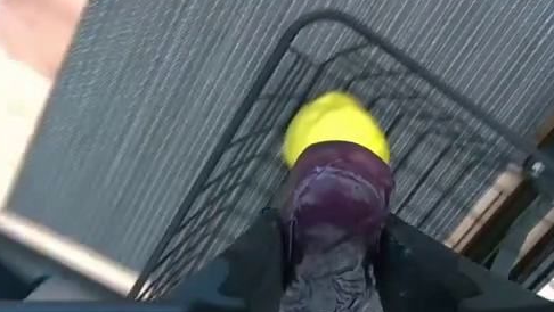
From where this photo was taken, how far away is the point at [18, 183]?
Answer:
32.6 centimetres
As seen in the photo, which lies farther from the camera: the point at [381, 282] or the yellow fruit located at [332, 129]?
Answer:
the yellow fruit located at [332, 129]
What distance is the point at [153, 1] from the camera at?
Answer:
28.3 centimetres
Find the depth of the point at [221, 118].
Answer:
30.4 centimetres
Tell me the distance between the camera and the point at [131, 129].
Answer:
30.9 centimetres
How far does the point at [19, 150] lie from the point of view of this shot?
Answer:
31.8 centimetres
